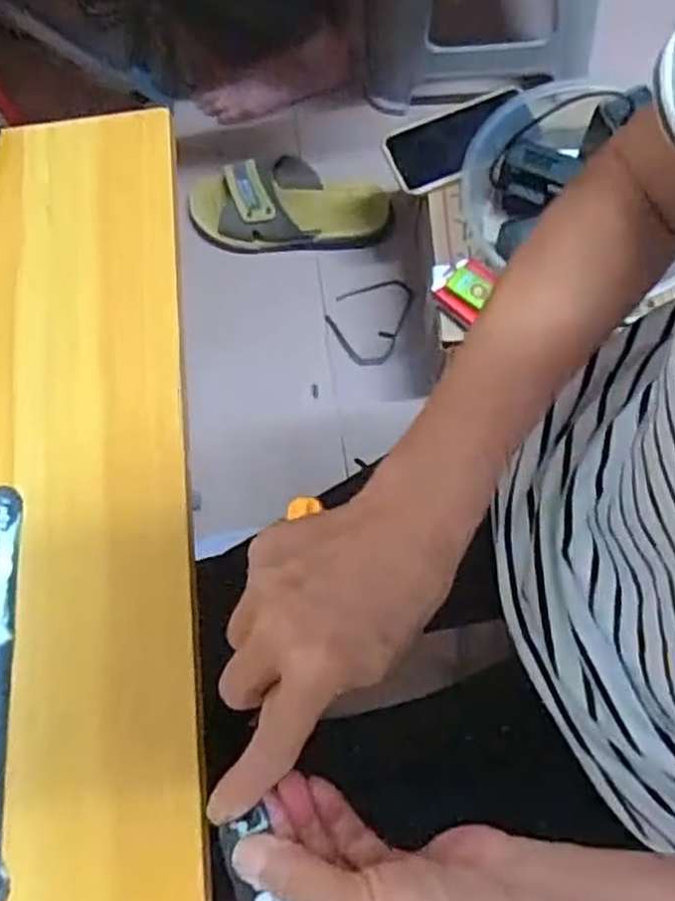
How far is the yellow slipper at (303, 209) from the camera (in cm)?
97.5
